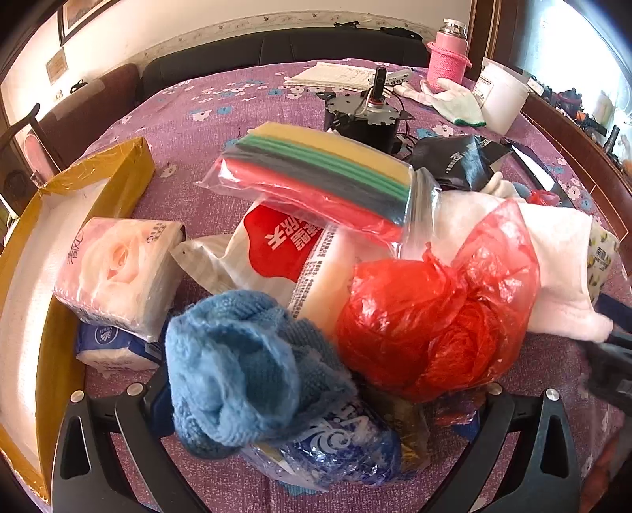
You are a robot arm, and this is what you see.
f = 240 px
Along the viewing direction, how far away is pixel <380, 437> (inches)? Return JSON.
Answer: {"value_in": 2.5}
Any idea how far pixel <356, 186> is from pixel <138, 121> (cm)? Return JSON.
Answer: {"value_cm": 48.1}
